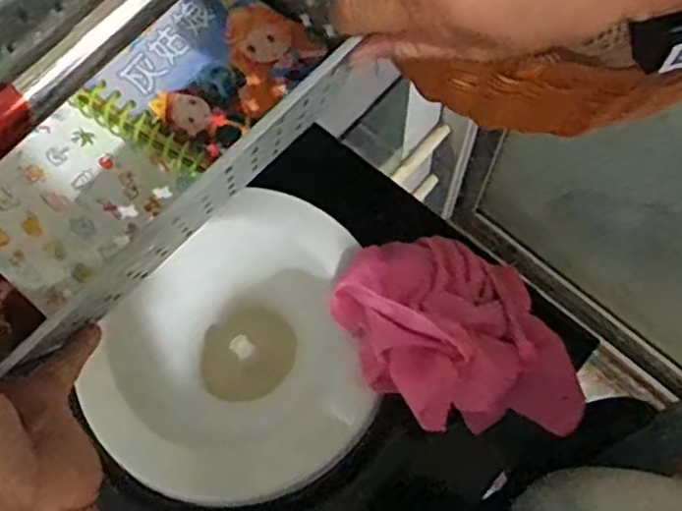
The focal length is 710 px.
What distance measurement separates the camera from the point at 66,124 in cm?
34.6

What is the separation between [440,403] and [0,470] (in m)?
0.226

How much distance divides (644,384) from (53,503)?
4.434 ft

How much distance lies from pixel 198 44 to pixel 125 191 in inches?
3.49

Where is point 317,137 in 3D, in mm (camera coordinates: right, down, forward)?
(-16, -84, 504)

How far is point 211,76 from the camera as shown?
368 mm

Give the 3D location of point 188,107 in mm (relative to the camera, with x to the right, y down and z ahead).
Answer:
(-77, -75, 357)

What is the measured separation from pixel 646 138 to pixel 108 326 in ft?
2.368

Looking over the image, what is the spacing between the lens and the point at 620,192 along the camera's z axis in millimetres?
1030

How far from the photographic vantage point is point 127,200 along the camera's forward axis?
0.346m

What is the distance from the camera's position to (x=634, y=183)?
3.241ft

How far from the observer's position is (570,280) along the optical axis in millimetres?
1385

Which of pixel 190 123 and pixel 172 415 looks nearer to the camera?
pixel 190 123

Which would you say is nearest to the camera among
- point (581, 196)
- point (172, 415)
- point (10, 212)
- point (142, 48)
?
point (10, 212)

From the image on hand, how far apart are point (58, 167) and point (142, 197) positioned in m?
0.041

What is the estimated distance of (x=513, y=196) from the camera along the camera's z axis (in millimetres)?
1290

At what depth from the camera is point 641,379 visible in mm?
1391

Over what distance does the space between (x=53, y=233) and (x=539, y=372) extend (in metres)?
0.284

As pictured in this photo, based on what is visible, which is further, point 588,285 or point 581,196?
point 588,285

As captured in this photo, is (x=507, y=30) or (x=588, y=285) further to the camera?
(x=588, y=285)

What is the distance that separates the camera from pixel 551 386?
1.401 feet

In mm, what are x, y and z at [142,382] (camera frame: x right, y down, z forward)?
(-115, 74, 412)

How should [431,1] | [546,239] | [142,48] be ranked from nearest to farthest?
[431,1]
[142,48]
[546,239]
